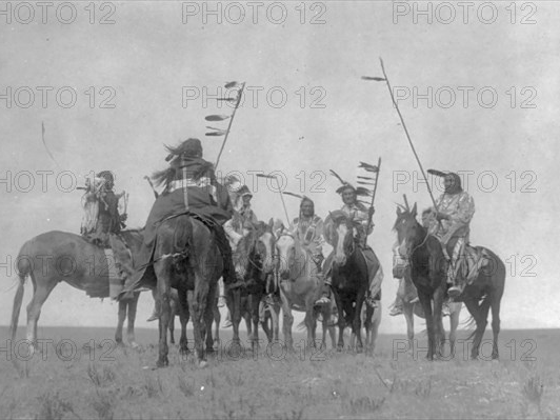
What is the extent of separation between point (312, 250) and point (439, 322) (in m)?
4.52

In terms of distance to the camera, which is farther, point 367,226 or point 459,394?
point 367,226

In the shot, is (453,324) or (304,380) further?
(453,324)

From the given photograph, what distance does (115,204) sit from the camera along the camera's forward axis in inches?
876

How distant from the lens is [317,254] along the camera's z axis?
23.6 meters

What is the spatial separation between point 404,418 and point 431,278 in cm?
481

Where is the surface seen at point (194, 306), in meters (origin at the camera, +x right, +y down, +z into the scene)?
(-1.47, 1.66, 17.35)

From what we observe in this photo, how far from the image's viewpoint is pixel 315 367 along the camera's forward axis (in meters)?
17.2

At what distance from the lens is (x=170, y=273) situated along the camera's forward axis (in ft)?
57.1

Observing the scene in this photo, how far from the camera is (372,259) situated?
70.5ft

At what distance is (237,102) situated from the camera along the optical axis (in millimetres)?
19848

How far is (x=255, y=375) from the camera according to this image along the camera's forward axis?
16.5m

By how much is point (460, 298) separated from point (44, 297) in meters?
8.65

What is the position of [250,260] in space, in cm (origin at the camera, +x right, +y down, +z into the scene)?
(-64, 107, 2158)

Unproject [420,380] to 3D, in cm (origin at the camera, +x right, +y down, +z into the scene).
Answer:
(228, 277, 1646)

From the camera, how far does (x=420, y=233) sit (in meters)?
19.2

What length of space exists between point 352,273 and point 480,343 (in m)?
3.11

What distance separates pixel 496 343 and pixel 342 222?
4069 millimetres

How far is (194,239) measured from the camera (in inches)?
686

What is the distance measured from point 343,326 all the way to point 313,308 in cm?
167

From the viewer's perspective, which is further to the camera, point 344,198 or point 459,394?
point 344,198
